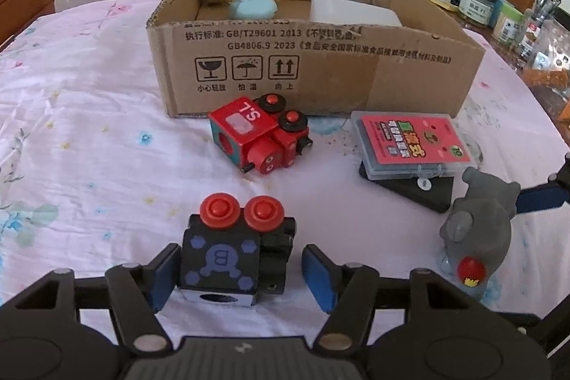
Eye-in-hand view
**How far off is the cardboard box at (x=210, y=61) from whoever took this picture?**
It's roughly 19.2 centimeters from the lens.

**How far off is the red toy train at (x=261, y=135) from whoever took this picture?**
It's roughly 18.2 centimeters from the lens.

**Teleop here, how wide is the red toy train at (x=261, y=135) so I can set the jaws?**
I'd put it at 5.9 centimeters.

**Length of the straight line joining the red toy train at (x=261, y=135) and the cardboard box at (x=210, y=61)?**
6.0 centimeters or so.

